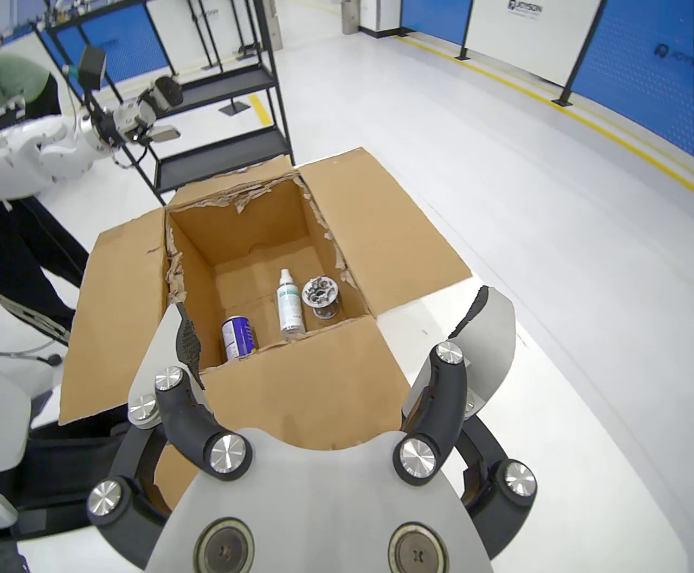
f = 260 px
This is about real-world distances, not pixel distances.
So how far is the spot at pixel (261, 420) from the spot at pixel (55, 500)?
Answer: approx. 823 millimetres
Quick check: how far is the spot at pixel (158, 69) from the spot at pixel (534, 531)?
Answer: approx. 4525 millimetres
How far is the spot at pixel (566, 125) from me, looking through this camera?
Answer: approx. 1804 millimetres
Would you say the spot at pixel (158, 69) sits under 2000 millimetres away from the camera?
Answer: nope
